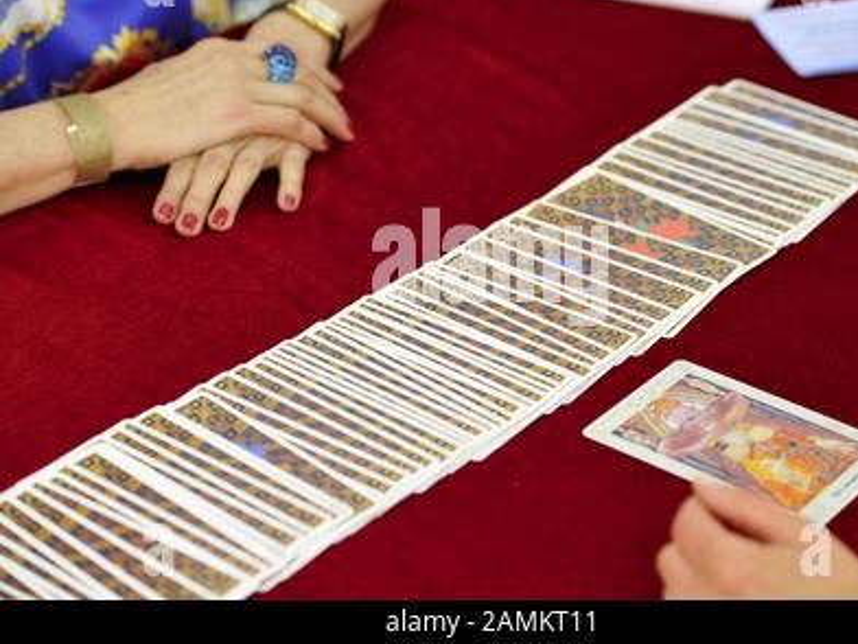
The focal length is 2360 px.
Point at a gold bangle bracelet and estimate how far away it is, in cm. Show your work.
Position in the image: (88, 139)
Opposite edges: (77, 95), (97, 182)
Size in the image = sqrt((97 - 77)**2 + (182 - 95)**2) = 89 px
True size ~ 5.2 cm
Distance = focal length * true size / size in the image = 2360 * 5.2 / 89 = 137.9 cm
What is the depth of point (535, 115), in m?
1.48
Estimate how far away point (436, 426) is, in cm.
120.1
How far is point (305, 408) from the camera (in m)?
1.21
